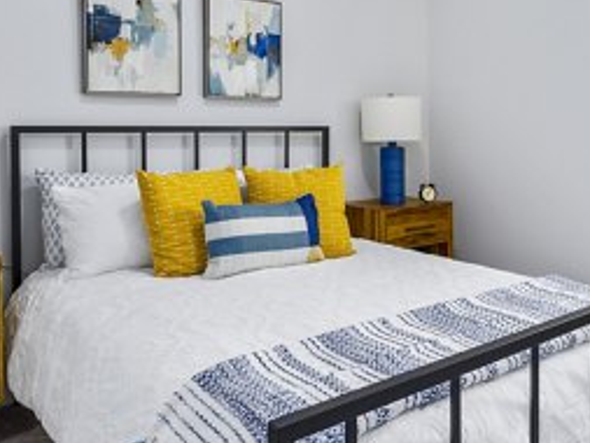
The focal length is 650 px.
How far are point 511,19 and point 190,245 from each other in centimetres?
226

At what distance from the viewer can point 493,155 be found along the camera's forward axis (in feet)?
12.5

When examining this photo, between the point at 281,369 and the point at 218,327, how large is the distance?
17.5 inches

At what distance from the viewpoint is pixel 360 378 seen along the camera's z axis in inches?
59.9

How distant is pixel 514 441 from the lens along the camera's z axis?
1.53 m

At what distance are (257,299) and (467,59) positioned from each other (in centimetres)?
237

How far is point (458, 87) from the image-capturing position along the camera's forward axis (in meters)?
3.98

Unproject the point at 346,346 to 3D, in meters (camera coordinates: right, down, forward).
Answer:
(0.14, 0.32, 1.74)

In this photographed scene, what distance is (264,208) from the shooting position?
273cm

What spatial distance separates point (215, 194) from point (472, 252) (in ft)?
6.26

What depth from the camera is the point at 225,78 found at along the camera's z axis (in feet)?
11.0

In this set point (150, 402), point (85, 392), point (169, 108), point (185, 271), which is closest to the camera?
point (150, 402)

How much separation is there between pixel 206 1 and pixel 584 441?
2.58 metres

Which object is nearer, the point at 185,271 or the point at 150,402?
the point at 150,402

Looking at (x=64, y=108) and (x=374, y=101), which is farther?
(x=374, y=101)

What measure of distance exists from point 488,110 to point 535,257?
918 millimetres

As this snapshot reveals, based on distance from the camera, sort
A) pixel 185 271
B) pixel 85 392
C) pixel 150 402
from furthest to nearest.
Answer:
pixel 185 271 > pixel 85 392 > pixel 150 402

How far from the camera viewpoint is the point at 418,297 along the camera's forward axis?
2.24 metres

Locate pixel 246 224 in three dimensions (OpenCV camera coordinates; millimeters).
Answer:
(-181, 3, 2654)

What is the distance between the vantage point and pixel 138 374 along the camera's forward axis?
1.79 m

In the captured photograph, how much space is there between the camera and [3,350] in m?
2.72

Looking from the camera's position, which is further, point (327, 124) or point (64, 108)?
point (327, 124)

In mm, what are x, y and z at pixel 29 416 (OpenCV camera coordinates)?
(-1049, 763, 2949)
